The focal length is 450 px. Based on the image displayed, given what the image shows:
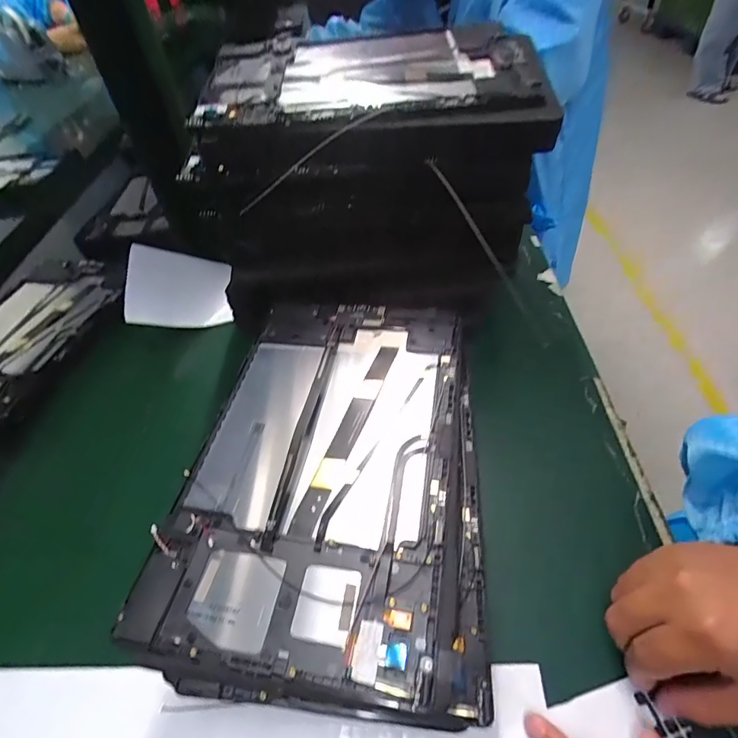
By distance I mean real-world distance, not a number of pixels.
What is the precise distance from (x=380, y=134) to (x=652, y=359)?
4.626ft

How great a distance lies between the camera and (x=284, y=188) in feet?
1.057

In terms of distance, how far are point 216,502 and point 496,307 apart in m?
0.271

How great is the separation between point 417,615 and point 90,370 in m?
0.390

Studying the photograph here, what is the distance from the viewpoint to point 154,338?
0.455 meters

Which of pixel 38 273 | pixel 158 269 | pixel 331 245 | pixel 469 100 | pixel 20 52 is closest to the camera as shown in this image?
pixel 469 100

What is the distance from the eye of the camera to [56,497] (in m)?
0.403

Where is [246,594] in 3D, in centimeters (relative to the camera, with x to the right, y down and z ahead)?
(-5.9, 10.9, 21.8)

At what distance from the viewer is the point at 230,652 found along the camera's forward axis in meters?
0.201

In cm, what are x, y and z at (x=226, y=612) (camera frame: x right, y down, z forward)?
(-6.8, 11.5, 21.3)

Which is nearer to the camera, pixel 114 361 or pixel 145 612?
pixel 145 612

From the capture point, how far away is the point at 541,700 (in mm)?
241

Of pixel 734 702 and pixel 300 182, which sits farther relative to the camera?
pixel 300 182

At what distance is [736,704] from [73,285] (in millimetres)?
653

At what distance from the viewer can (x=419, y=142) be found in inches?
11.58

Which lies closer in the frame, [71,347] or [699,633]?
[699,633]

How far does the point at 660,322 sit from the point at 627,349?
13.3 centimetres

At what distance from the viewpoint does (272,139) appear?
11.99 inches

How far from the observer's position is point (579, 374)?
0.384m

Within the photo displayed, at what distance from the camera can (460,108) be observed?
0.285 meters

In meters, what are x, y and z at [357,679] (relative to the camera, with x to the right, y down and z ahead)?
(-0.005, 0.130, 0.188)

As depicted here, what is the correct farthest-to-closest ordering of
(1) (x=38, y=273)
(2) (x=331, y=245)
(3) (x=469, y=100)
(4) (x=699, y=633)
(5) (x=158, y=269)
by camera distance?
(1) (x=38, y=273), (5) (x=158, y=269), (2) (x=331, y=245), (3) (x=469, y=100), (4) (x=699, y=633)

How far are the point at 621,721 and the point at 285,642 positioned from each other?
0.595 ft
